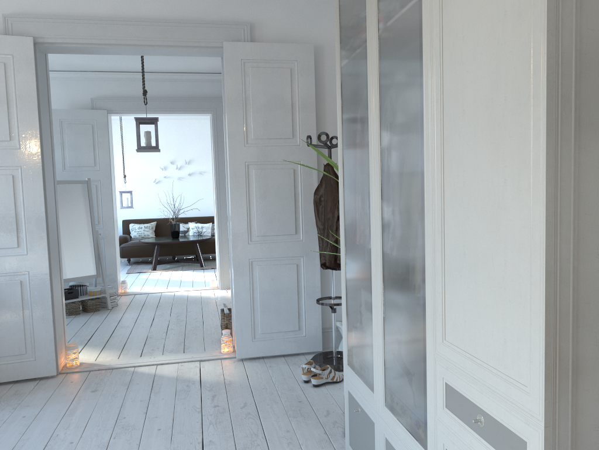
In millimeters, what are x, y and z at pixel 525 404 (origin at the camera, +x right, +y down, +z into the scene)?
(469, 351, 1076)

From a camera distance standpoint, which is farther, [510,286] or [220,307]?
[220,307]

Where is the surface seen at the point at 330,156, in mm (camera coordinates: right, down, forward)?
(217, -550, 3672)

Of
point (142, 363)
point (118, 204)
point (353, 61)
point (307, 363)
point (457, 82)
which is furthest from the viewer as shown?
point (118, 204)

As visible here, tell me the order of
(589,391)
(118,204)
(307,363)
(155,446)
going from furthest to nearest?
(118,204) > (307,363) > (155,446) > (589,391)

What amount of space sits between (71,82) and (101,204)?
154 cm

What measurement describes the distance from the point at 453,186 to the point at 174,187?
9756 mm

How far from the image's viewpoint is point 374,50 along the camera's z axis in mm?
1848

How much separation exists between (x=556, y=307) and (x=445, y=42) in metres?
0.73

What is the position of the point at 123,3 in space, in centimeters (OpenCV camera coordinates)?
(-124, -163, 365)

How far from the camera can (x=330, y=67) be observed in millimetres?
3977

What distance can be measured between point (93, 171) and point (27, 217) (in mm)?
3034

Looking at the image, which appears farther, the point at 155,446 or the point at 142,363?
the point at 142,363

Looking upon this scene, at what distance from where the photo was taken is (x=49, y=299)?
3.62 meters

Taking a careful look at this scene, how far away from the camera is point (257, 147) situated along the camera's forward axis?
3.82 metres

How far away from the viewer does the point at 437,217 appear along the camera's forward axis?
1426 millimetres

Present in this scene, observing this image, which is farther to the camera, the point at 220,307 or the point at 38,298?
the point at 220,307

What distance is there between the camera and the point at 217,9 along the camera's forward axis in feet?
12.4

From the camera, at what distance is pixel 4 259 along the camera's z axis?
3.51 metres

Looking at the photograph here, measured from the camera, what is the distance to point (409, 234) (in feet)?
12.1

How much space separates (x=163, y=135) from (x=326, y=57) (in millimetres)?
7191

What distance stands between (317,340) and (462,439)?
8.87 feet

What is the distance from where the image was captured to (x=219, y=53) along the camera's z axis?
3.90m
